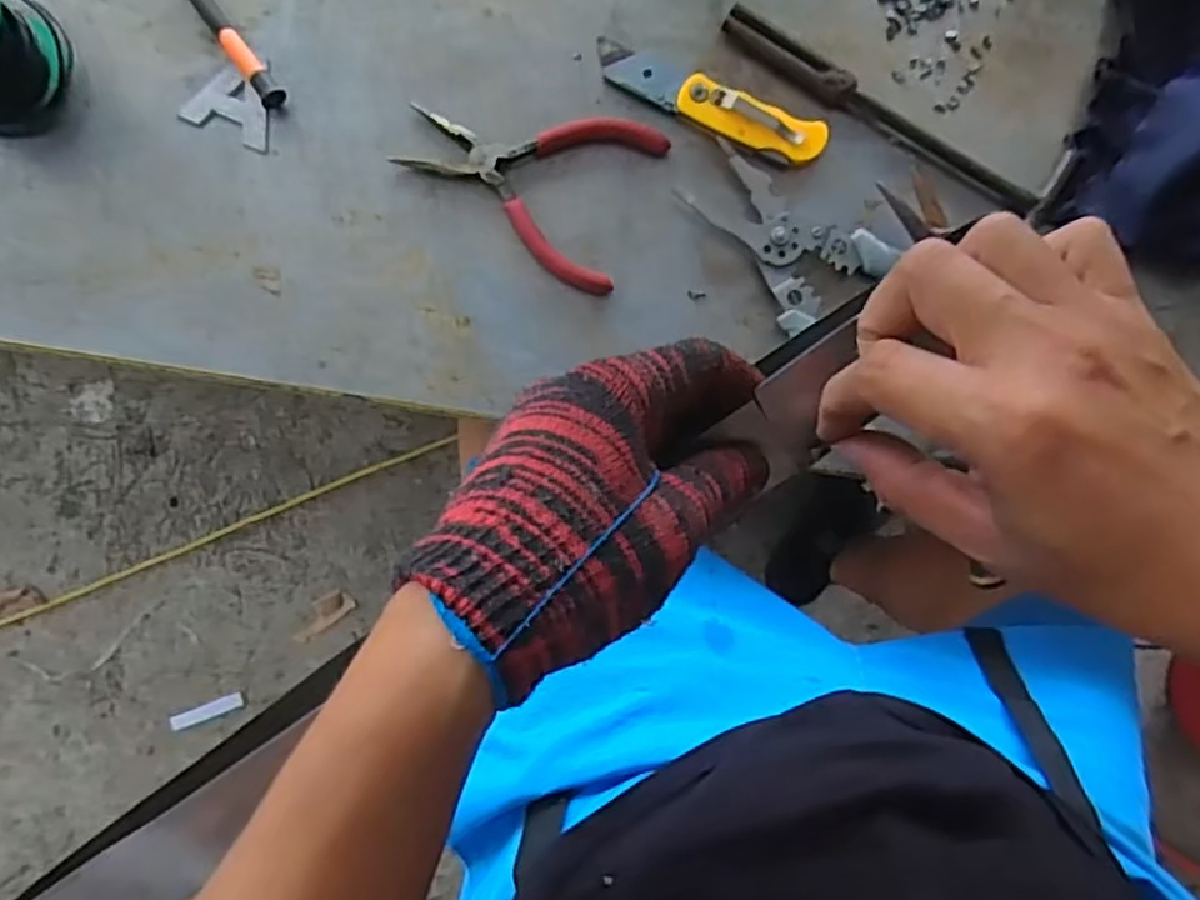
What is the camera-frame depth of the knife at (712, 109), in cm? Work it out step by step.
Edge pixels: (598, 57), (825, 148)
True size across the view ≈ 14.4 cm
Size in pixels = √((825 - 598)² + (148 - 57)²) = 245 px
Focal length ≈ 850 px
Distance = focal length × true size / size in pixels = 850 × 14.4 / 245 = 50.0 cm
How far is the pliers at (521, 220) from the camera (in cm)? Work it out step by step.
Edge pixels: (390, 161), (670, 144)
True size across the view ≈ 16.4 cm
Size in pixels = √((670 - 390)² + (161 - 144)²) = 281 px
Distance = focal length × true size / size in pixels = 850 × 16.4 / 281 = 49.6 cm
